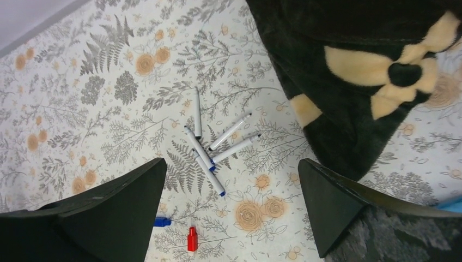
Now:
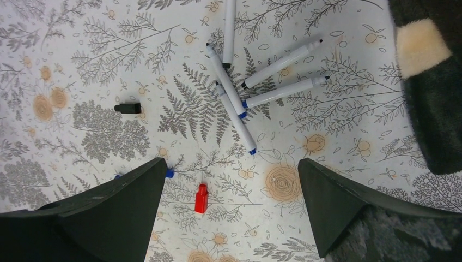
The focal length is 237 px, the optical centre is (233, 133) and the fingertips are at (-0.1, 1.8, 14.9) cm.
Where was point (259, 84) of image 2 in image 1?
[219, 146]
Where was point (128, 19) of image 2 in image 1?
[137, 118]
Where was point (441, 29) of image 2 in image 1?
[310, 98]
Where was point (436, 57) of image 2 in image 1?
[315, 113]
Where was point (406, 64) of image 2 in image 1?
[300, 120]
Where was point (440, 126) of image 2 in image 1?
[330, 154]
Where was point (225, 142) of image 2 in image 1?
[204, 191]
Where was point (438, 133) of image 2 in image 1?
[330, 159]
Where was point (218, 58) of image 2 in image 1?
[192, 134]
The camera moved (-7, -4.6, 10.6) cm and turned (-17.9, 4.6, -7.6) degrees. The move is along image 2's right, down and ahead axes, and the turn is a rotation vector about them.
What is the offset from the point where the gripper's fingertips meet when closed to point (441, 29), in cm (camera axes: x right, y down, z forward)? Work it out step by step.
Same point in image 1: (310, 98)
Lens distortion: small
Without the rotation = (310, 98) rotated by (17.9, -4.6, 7.6) degrees = (305, 29)
Shift in x = 305 - 441 = -136 px
Pixels from centre = 305 - 233 = 72 px
Depth = (focal length × move right - pixels from centre × move ahead) / shift = (237 × (-7) - 72 × 10.6) / (-136) = (-1659 - 763.2) / (-136) = -2422.2 / (-136) = 17.8 cm
Right of the camera ≈ 15.9 cm
Down from the camera ≈ -8.0 cm
Offset = (right, down, depth) - fingertips = (15.9, -8.0, 17.8) - (-0.1, 1.8, 14.9) = (16.0, -9.8, 2.9) cm
If I closed now, would that point be between the fingertips? no
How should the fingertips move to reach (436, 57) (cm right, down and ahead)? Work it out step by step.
Same point in image 1: (315, 113)
Lens distortion: small
Without the rotation = (315, 113) rotated by (17.9, -4.6, 7.6) degrees = (306, 46)
Shift in x = 306 - 436 = -130 px
Pixels from centre = 306 - 233 = 73 px
Depth = (focal length × move right - pixels from centre × move ahead) / shift = (237 × (-7) - 73 × 10.6) / (-130) = (-1659 - 773.8) / (-130) = -2432.8 / (-130) = 18.7 cm
Right of the camera ≈ 16.3 cm
Down from the camera ≈ -6.1 cm
Offset = (right, down, depth) - fingertips = (16.3, -6.1, 18.7) - (-0.1, 1.8, 14.9) = (16.4, -7.9, 3.8) cm
If I closed now, would that point be between the fingertips? no
